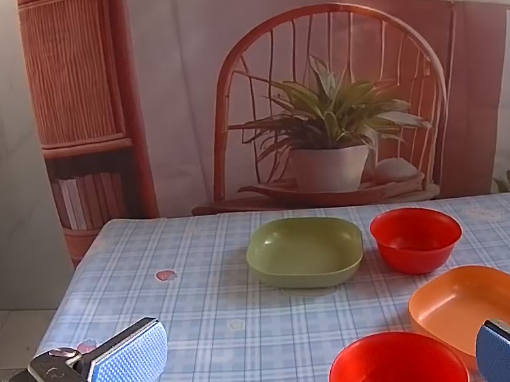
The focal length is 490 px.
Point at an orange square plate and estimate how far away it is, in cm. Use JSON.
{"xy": [482, 305], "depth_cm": 53.0}
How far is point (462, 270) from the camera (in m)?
0.55
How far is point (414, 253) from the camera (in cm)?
57.0
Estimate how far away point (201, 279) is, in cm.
61.2
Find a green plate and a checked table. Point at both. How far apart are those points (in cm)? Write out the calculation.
Green plate: at (305, 253), depth ≈ 65.5 cm
Checked table: at (223, 326), depth ≈ 52.5 cm
Difference in the image plane ≈ 11.2 cm
Depth difference = 65.5 - 52.5 = 13.0 cm
Distance = sqrt(difference in the image plane^2 + depth difference^2) = sqrt(11.2^2 + 13.0^2) = 17.2 cm
